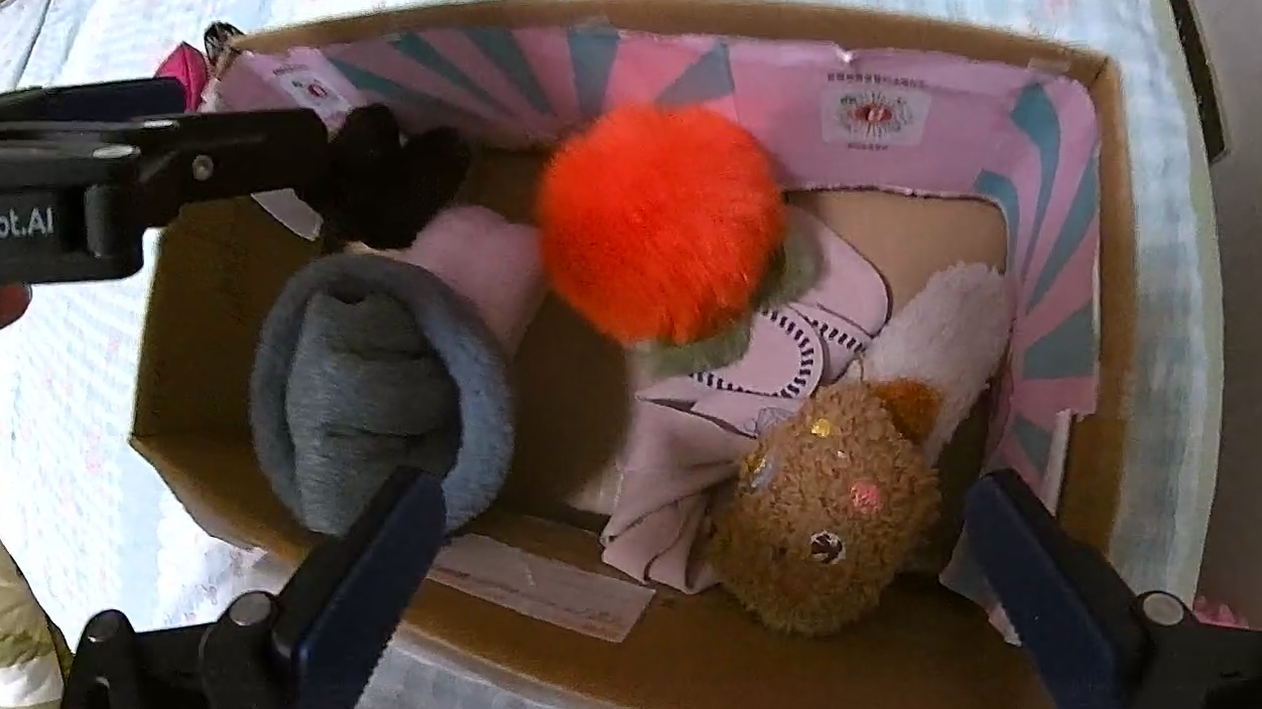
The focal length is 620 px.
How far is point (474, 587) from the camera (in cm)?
14.2
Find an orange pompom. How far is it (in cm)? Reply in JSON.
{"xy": [658, 208], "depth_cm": 16.0}
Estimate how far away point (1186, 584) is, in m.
0.158
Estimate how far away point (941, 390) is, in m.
0.165
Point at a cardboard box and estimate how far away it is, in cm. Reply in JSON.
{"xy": [921, 682], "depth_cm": 12.0}
